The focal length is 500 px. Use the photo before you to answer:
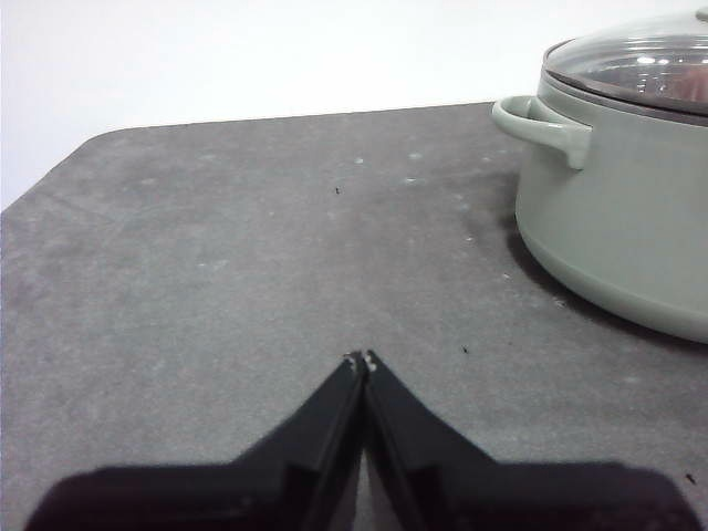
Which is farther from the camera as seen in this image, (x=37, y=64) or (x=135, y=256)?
(x=37, y=64)

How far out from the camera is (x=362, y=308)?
1.145ft

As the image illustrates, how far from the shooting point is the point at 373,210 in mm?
476

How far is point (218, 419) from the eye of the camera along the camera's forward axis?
0.897 feet

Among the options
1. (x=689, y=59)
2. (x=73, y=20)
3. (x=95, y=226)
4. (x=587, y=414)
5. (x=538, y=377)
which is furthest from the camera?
(x=73, y=20)

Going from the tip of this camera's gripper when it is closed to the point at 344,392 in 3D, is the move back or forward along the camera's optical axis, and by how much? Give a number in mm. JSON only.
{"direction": "back", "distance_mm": 28}

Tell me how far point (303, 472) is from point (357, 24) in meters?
0.73

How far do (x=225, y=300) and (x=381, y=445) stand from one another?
11.43 inches

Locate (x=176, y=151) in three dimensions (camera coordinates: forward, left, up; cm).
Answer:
(65.7, 24.2, 15.0)

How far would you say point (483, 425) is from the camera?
26.0 centimetres

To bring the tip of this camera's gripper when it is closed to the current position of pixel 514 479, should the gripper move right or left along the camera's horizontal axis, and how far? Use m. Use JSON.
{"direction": "right", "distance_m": 0.017}

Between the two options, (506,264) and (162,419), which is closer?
(162,419)

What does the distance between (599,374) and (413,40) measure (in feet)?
1.92

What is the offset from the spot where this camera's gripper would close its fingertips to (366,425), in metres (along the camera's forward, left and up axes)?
(-0.019, -0.001, -0.009)

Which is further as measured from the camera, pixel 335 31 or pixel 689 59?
pixel 335 31

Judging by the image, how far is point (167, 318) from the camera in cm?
35.2

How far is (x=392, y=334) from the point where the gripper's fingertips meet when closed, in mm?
192

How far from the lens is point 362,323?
335 millimetres

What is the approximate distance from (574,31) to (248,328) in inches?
26.52

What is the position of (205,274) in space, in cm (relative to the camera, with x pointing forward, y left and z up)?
(39.7, 12.4, -0.7)

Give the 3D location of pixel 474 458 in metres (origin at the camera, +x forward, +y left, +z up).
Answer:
(0.080, -0.018, -0.031)

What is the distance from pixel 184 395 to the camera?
0.951ft

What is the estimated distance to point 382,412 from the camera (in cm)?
9.6

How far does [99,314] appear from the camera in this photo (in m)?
0.36

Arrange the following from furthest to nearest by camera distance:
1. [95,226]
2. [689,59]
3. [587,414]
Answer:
[95,226], [689,59], [587,414]

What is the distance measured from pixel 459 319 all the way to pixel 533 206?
0.09 metres

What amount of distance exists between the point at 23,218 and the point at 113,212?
0.09 meters
